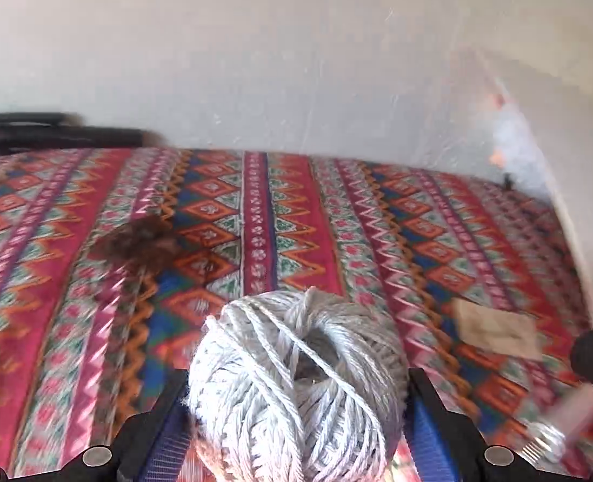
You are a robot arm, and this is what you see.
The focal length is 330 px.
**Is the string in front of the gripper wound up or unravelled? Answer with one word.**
Wound

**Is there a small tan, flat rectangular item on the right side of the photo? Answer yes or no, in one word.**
Yes

**Which of these is closer to the viewer: the spot at pixel [363, 434] or the spot at pixel [197, 470]?**
the spot at pixel [363, 434]

**between the spot at pixel [253, 138] and the patterned tablecloth at [281, 228] which is further from camera**
the spot at pixel [253, 138]

**Give me the range from the camera to the spot at pixel [149, 349].**
20.3 cm

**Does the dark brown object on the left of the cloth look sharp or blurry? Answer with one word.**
Blurry

